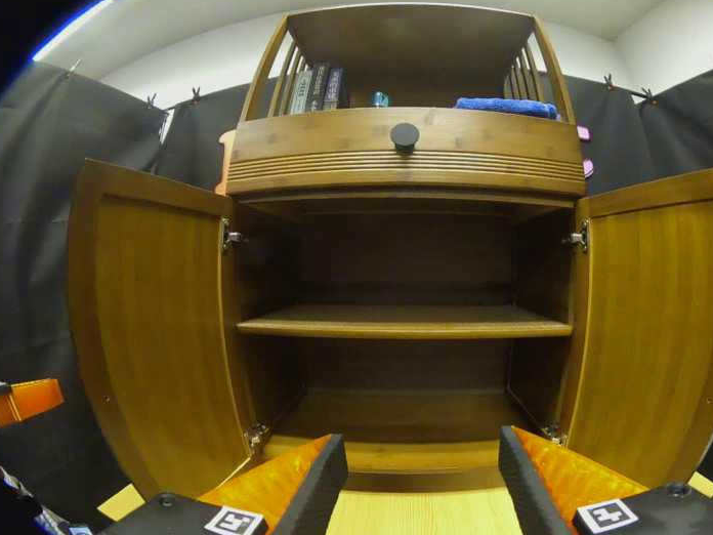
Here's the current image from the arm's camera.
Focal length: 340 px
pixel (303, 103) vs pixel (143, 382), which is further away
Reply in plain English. pixel (303, 103)
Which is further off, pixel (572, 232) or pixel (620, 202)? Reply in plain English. Pixel (572, 232).
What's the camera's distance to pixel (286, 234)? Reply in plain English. 772 millimeters.
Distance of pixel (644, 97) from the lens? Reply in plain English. It's roughly 814 millimeters from the lens.
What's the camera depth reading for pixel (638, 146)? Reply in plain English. I'd say 827 millimeters.
